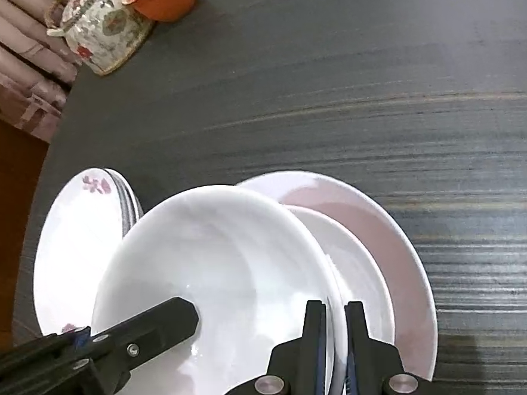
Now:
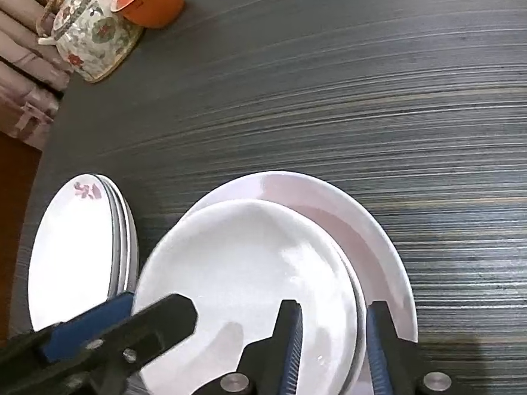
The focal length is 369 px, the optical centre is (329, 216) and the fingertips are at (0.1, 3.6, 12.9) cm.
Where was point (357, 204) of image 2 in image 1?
[376, 205]
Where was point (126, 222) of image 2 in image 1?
[136, 217]
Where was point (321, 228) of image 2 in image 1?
[346, 233]
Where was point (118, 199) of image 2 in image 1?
[128, 194]
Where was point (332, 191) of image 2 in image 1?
[351, 191]
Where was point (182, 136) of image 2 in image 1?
[195, 132]
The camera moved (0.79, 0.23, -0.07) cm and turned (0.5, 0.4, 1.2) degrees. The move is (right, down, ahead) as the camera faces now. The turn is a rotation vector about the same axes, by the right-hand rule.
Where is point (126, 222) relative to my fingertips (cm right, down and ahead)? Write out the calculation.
Same point in image 1: (136, 217)
Lens distortion: too large to triangulate
Estimated depth ≈ 25.1 cm
Right of the camera ≈ -15.5 cm
Down from the camera ≈ 0.4 cm
Offset = (right, down, depth) − fingertips = (-15.5, 0.4, 25.1) − (0.1, 3.6, 12.9) = (-15.6, -3.2, 12.2) cm
Would closing now pinch that exact spot? no
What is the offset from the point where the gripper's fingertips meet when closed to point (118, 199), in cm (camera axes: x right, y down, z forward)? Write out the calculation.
Same point in image 1: (128, 194)
Lens distortion: too large to triangulate
Estimated depth ≈ 25.9 cm
Right of the camera ≈ -16.8 cm
Down from the camera ≈ -1.4 cm
Offset = (right, down, depth) − fingertips = (-16.8, -1.4, 25.9) − (0.1, 3.6, 12.9) = (-16.9, -5.0, 13.0) cm
Would closing now pinch that exact spot? no
